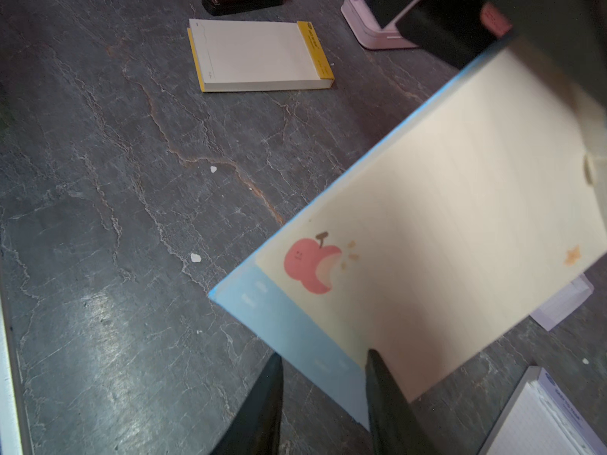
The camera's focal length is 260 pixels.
[INFO] farther item, point (87, 352) vs point (596, 228): point (87, 352)
[INFO] further back: point (236, 315) or point (239, 142): point (239, 142)
[INFO] camera range to point (450, 238) (centimeters): 8
[INFO] far object point (70, 344) vs point (357, 139): point (357, 139)
[INFO] Euclidean distance point (450, 238) to point (87, 352) (centimeters): 23
[INFO] measured distance point (236, 315) to point (357, 139) (centimeters): 25
